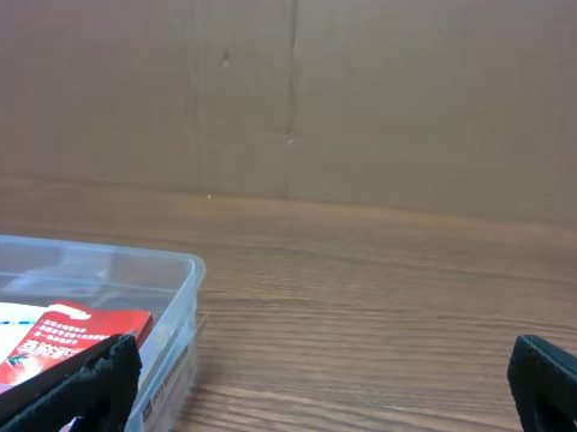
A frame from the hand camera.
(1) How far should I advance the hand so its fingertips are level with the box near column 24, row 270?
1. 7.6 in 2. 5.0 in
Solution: 1. 7.6 in
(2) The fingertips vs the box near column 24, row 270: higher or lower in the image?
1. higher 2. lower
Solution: 2. lower
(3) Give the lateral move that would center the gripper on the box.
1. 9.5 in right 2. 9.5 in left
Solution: 2. 9.5 in left
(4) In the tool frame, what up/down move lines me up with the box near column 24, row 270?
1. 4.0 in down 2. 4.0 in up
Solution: 1. 4.0 in down
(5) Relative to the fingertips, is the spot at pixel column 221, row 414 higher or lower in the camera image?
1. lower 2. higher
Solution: 1. lower
